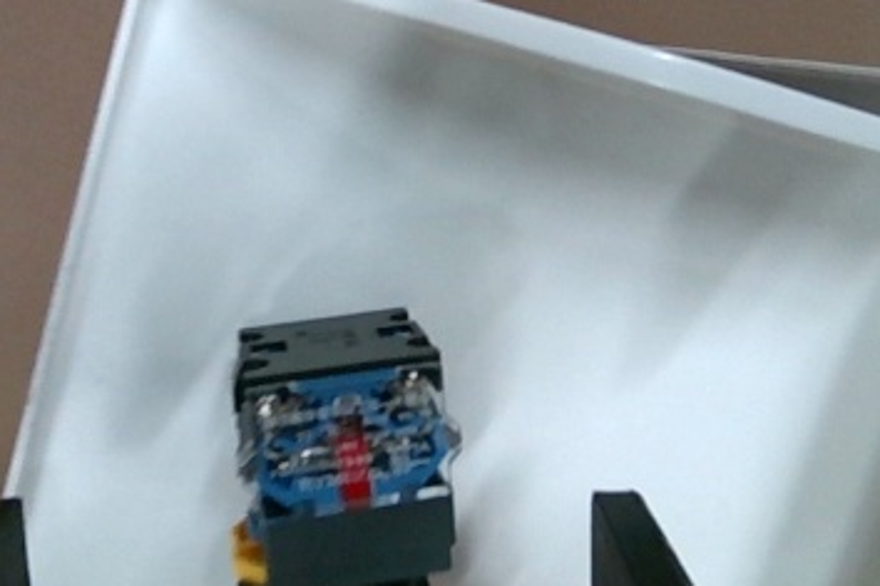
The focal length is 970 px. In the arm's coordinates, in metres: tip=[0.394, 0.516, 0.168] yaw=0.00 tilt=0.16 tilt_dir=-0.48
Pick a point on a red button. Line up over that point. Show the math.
Red button: at (349, 517)
Going straight down, the gripper lands at: (310, 512)
Error right in the image ≈ 0.005 m
Error up in the image ≈ 0.006 m
Image right, in the arm's axes = (cos(yaw), sin(yaw)) = (cos(0.00), sin(0.00)) = (1.000, 0.000)
Image up, in the arm's axes = (-sin(yaw), cos(yaw)) = (0.000, 1.000)
Move = error right × image right + error up × image up = 0.005 × (1.000, 0.000) + 0.006 × (0.000, 1.000) = (0.005, 0.006) m
Target = tip + move = (0.394, 0.516) + (0.005, 0.006) = (0.399, 0.522) m
Distance to move = √(0.005² + 0.006²) = 0.008 m
Already lined up (within 0.02 m)? 0.008 < 0.02, so yes
